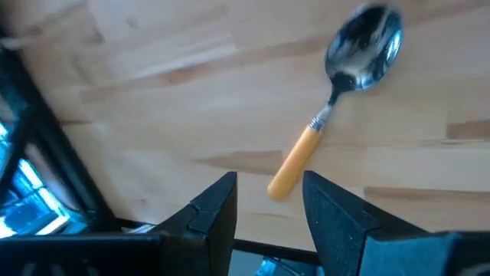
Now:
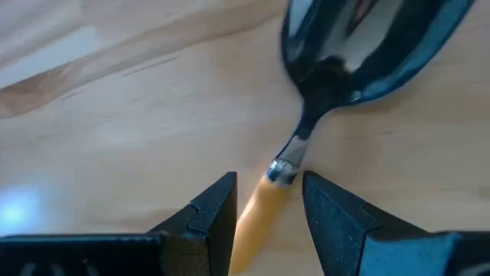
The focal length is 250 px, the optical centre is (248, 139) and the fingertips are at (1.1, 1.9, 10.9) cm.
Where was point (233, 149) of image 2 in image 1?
[290, 112]
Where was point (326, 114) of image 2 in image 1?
[342, 94]
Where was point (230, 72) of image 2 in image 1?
[299, 71]
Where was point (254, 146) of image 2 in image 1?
[303, 110]
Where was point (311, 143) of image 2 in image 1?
[334, 110]
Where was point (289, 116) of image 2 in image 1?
[324, 94]
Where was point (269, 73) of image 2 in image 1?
[318, 72]
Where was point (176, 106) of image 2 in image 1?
[264, 87]
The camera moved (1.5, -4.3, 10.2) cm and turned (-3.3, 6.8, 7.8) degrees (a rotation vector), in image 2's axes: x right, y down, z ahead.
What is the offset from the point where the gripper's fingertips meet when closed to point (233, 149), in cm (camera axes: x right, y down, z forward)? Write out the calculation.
In image 1: (290, 112)
Lens distortion: small
Corrected for the turn = (290, 112) rotated by (3.3, -6.8, -7.8) degrees = (255, 94)
Disparity in y = 94 - 149 = -55 px
Pixels from centre = 94 - 139 = -45 px
Depth = (focal length * move down - pixels from centre * move ahead) / disparity = (250 * (-4.3) - (-45) * 10.2) / (-55) = (-1075 - (-459)) / (-55) = -616 / (-55) = 11.2 cm
Right of the camera = (x - centre x) * depth / focal length = (233 - 248) * 11.2 / 250 = -0.7 cm
Down from the camera = (y - centre y) * depth / focal length = (149 - 139) * 11.2 / 250 = 0.4 cm
From the fingertips = (right, down, depth) - fingertips = (-0.7, 0.4, 11.2) - (1.1, 1.9, 10.9) = (-1.8, -1.5, 0.3) cm
Would the fingertips close on that exact spot? maybe
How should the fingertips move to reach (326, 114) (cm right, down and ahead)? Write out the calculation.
In image 1: (342, 94)
Lens distortion: small
Corrected for the turn = (342, 94) rotated by (3.3, -6.8, -7.8) degrees = (303, 71)
Disparity in y = 71 - 114 = -43 px
Pixels from centre = 71 - 139 = -68 px
Depth = (focal length * move down - pixels from centre * move ahead) / disparity = (250 * (-4.3) - (-68) * 10.2) / (-43) = (-1075 - (-693.6)) / (-43) = -381.4 / (-43) = 8.9 cm
Right of the camera = (x - centre x) * depth / focal length = (326 - 248) * 8.9 / 250 = 2.8 cm
Down from the camera = (y - centre y) * depth / focal length = (114 - 139) * 8.9 / 250 = -0.9 cm
From the fingertips = (right, down, depth) - fingertips = (2.8, -0.9, 8.9) - (1.1, 1.9, 10.9) = (1.7, -2.8, -2.0) cm
Would the fingertips close on that exact spot? no
